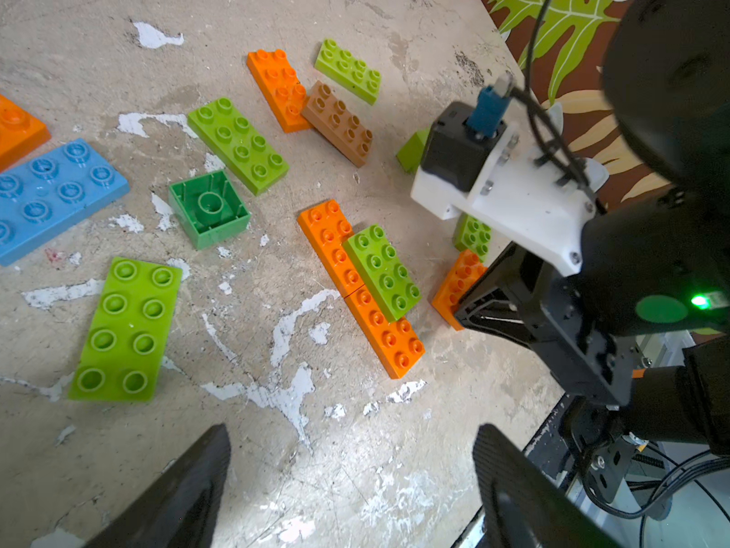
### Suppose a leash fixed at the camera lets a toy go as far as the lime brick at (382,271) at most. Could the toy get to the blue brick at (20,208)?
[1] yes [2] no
1

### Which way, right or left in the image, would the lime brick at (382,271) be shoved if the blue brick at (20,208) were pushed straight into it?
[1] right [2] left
1

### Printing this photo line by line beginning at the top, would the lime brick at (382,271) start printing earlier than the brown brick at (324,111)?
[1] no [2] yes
1

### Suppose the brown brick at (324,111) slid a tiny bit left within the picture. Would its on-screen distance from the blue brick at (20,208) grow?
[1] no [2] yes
1

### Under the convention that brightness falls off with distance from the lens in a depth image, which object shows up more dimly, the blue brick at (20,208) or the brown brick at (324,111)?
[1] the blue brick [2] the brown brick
2

